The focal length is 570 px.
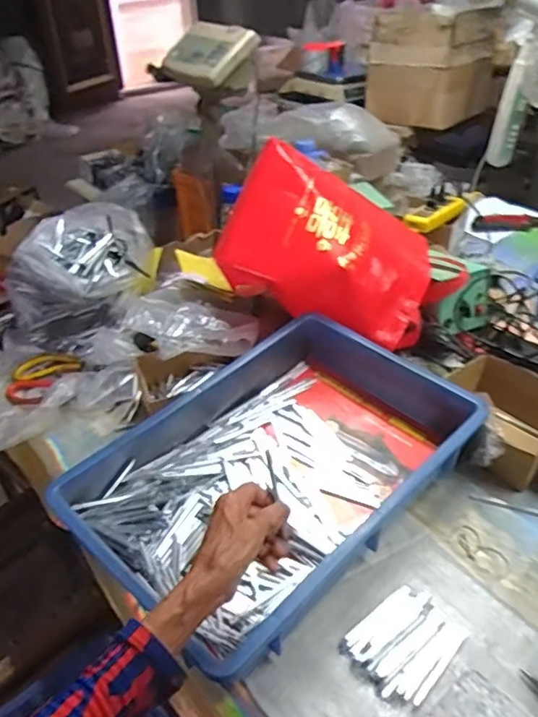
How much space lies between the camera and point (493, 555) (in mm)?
619

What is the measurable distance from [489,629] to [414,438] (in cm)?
24.4

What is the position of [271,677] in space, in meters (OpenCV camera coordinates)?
(0.002, 0.291, 0.524)

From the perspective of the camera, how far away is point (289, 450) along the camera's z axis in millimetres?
724

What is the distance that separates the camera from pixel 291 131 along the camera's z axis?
4.507ft

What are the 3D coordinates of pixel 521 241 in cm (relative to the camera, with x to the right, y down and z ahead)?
(56.1, -25.9, 127.4)

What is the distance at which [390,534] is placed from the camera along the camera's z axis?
63.8 centimetres

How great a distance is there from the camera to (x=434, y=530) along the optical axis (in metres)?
0.64

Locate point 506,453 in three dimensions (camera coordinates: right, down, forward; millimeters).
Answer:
(270, 108, 654)

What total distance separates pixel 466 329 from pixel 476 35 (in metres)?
1.14

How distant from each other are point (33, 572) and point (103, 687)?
35.64 inches

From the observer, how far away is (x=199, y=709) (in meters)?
0.56

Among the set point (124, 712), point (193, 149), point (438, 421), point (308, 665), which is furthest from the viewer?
point (193, 149)

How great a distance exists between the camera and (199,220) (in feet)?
5.99

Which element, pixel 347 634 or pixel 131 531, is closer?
pixel 347 634

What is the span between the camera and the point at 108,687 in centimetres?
39.1

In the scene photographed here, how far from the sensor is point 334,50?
1.87 m

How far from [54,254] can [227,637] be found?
0.66 m

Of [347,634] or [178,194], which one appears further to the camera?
[178,194]

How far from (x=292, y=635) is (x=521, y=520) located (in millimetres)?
294

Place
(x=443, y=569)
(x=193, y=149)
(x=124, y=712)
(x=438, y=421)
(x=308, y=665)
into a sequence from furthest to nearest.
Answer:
(x=193, y=149) → (x=438, y=421) → (x=443, y=569) → (x=308, y=665) → (x=124, y=712)

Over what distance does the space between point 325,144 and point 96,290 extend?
2.420ft

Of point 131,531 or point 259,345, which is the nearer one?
point 131,531
